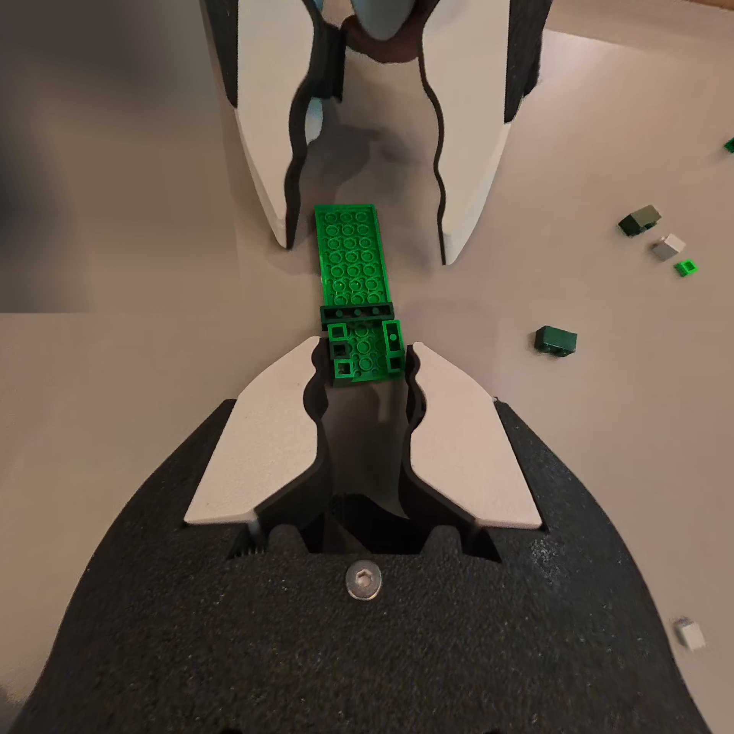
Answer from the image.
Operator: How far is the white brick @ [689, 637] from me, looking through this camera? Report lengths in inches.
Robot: About 4.9 in.
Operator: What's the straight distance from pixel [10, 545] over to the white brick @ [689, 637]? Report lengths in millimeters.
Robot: About 272 mm.
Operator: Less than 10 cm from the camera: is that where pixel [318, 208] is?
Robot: No.
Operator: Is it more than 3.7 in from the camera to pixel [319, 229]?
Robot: Yes.
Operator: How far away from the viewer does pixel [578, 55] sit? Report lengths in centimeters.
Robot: About 21.2 cm.
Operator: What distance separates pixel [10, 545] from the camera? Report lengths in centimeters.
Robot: About 12.1 cm.
